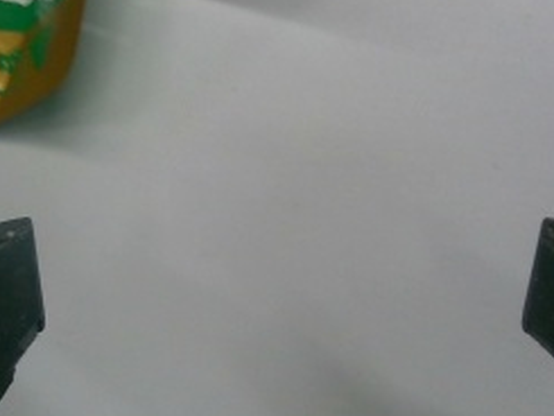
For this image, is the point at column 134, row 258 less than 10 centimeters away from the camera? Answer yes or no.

No

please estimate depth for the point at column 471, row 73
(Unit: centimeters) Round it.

Approx. 21 centimeters

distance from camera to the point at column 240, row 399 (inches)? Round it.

Approx. 6 inches

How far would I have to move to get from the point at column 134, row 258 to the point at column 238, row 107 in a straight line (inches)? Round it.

Approx. 3 inches

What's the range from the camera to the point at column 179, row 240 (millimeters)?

Approx. 169 millimeters

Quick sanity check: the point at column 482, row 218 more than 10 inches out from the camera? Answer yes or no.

No

